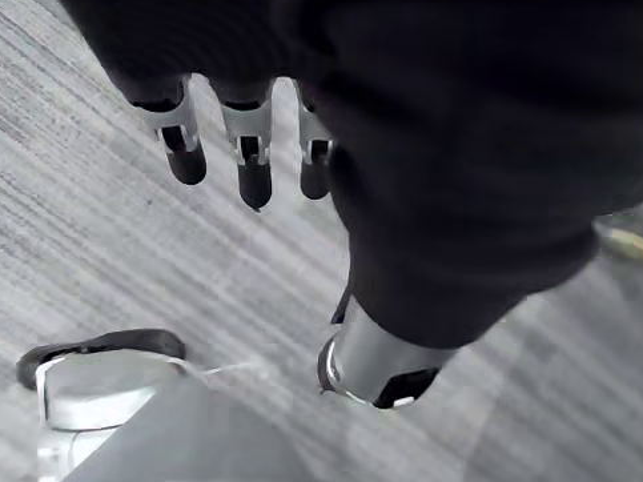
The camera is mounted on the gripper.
Input: Hey, which is nearer the camera, the point at (380, 461) or the point at (77, 145)?
Output: point at (77, 145)
Input: Depth reading at the point at (249, 61)? Give it in meters. Roughly is fine. Just the number.
Output: 0.08
Input: What's the as-the-crow-flies distance from the point at (211, 233) to the point at (578, 393)? Give it in meters. Roughly is fine. Just the number.
Output: 0.82
Input: Is the point at (578, 393) in front of the point at (322, 297), as seen from the camera?
Output: No
Input: How much distance separates the camera from the point at (164, 152)? Give it in meters. Roughly is fine. Just the number.
Output: 0.57
Input: camera to the point at (211, 233) distance pls
Give it in meters. Roughly is fine. Just the number.
Output: 0.58
Input: Quick check: how far is the point at (322, 297) from the point at (249, 61)? Give it in meters. Roughly is fine. Just the number.
Output: 0.57
